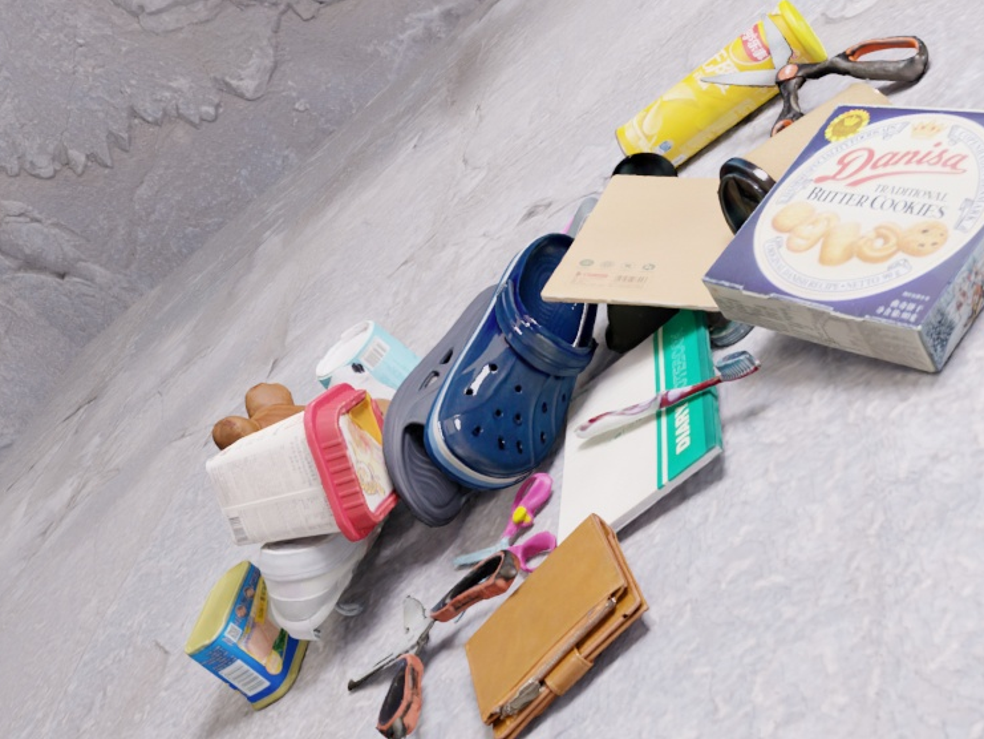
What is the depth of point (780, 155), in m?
0.894
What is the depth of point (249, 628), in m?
1.036
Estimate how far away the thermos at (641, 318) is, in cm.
109.0
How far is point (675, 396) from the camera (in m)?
0.866
